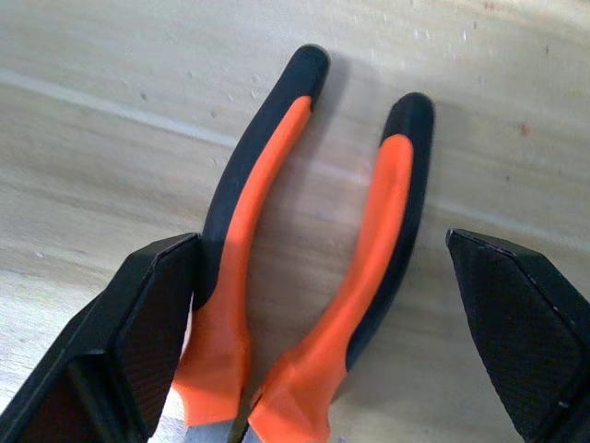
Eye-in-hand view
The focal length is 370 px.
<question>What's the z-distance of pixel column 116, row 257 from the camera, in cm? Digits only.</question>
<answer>10.6</answer>
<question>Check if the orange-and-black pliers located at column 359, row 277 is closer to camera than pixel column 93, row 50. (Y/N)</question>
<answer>Y</answer>
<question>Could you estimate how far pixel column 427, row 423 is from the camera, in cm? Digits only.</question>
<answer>10.4</answer>
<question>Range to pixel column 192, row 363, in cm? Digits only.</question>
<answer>8.8</answer>
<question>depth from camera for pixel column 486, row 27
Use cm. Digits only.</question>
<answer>12.9</answer>
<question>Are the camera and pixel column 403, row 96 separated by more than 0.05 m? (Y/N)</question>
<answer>Y</answer>
